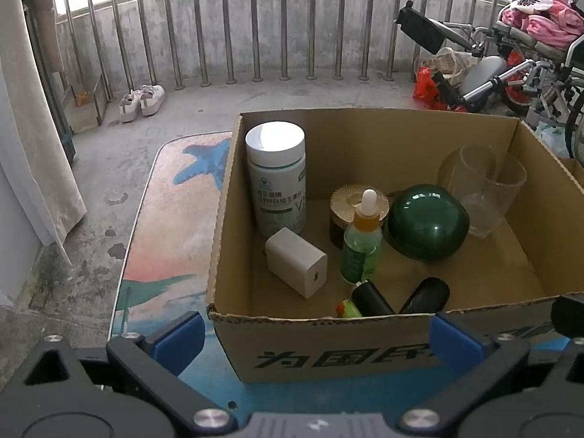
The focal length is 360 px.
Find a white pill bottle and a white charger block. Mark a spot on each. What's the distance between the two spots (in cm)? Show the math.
White pill bottle: pixel (275, 146), depth ~ 29.3 cm
White charger block: pixel (293, 258), depth ~ 30.7 cm
Gap across the image ~ 9.6 cm
Depth gap = 30.7 - 29.3 = 1.4 cm
Straight-line distance = sqrt(gap across the image**2 + depth gap**2) = sqrt(9.6**2 + 1.4**2) = 9.7 cm
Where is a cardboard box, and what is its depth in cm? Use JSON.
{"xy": [552, 247], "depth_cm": 32.1}
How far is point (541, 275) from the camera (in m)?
0.34
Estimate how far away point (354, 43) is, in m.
1.77
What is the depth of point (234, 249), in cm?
25.5
